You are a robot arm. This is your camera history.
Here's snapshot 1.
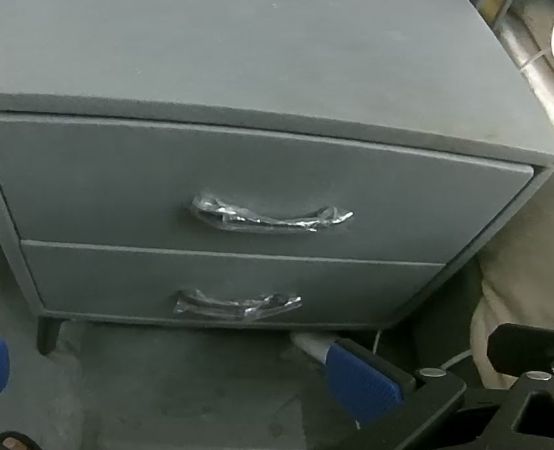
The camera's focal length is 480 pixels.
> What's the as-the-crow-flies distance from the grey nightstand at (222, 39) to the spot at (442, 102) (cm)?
approximately 20.6 centimetres
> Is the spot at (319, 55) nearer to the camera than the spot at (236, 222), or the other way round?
the spot at (319, 55)
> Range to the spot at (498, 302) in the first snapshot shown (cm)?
approximately 54.2 centimetres
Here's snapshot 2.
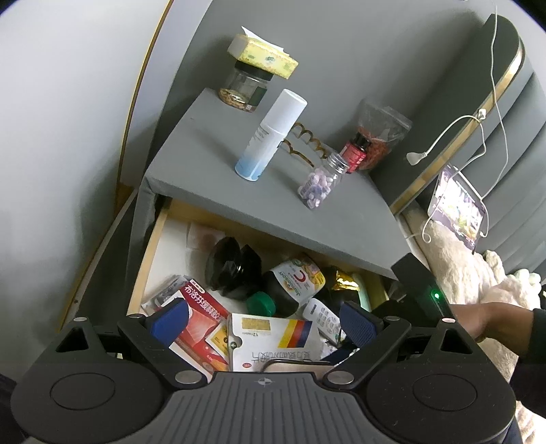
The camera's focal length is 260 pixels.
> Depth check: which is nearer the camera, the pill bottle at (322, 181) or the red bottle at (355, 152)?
the pill bottle
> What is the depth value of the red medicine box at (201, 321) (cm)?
approximately 26.5 centimetres
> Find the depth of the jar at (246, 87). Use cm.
approximately 40.4 centimetres
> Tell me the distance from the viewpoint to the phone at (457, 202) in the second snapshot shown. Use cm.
approximately 47.9 centimetres
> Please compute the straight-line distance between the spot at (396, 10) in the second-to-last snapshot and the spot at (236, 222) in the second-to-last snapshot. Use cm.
approximately 29.5 centimetres
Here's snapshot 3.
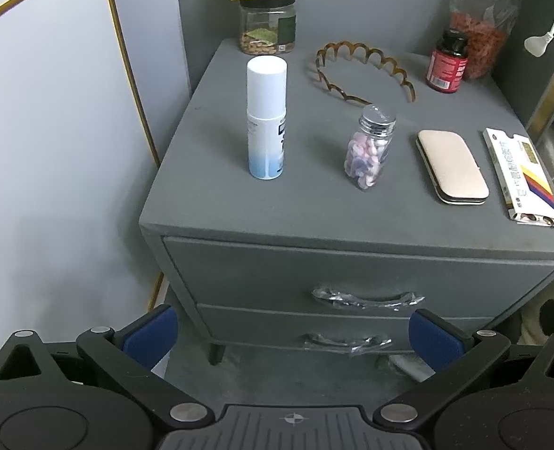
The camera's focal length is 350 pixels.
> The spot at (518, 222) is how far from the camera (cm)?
approximately 37.0 centimetres
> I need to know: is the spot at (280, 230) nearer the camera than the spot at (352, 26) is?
yes
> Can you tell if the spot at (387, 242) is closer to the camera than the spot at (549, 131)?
yes
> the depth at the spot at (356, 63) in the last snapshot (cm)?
approximately 56.4 centimetres
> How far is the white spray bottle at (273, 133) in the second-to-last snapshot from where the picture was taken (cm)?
approximately 25.0 centimetres
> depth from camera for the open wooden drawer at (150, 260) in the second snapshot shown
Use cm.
approximately 24.9 centimetres
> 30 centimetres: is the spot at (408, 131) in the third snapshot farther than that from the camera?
yes
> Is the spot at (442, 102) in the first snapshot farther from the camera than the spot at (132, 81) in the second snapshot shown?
yes
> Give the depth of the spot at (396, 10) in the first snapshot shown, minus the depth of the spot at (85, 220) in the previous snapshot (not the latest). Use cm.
11.7 centimetres
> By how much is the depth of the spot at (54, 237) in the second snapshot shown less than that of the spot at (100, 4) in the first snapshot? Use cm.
11.2 centimetres
